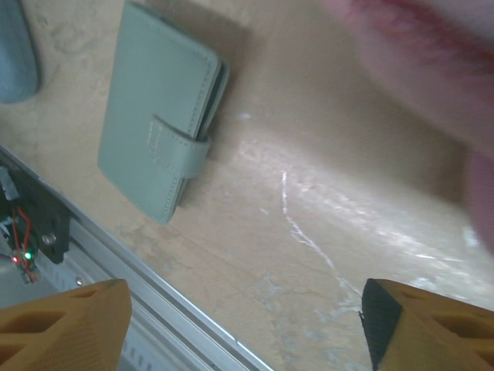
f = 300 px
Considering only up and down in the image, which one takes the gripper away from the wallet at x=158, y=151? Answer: down
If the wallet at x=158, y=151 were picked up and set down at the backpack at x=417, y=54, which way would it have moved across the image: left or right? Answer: right
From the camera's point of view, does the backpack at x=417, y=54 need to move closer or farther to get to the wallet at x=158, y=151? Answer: farther
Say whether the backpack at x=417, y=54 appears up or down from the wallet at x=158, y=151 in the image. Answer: up
